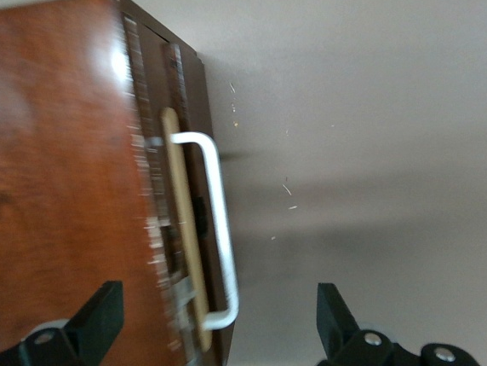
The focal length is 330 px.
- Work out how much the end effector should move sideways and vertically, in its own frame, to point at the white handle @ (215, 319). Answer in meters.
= 0.011 to the left, 0.072 down
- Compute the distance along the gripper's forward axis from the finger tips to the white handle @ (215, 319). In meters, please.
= 0.097
